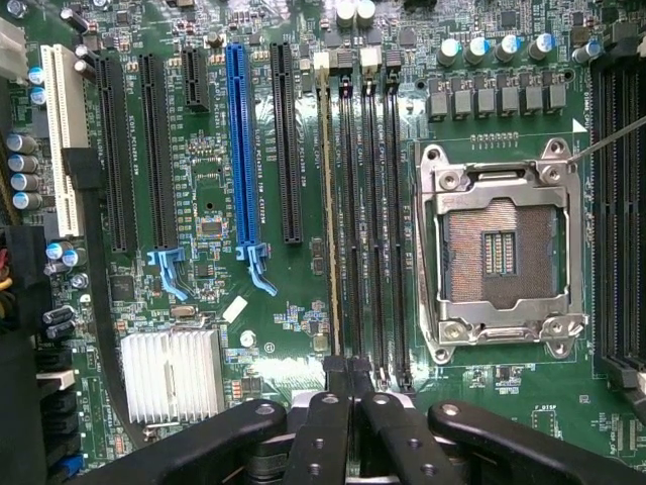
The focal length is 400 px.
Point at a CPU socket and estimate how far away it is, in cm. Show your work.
Location: (499, 224)
Opposite edges: (495, 163), (503, 342)
Size in pixels = sqrt((503 - 495)**2 + (342 - 163)**2) = 179 px
Real size ~ 8.3 cm
Depth = focal length * real size / size in pixels = 400 * 8.3 / 179 = 18.5 cm
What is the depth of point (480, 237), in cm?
18.4
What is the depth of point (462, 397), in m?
0.19
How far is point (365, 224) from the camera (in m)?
0.19
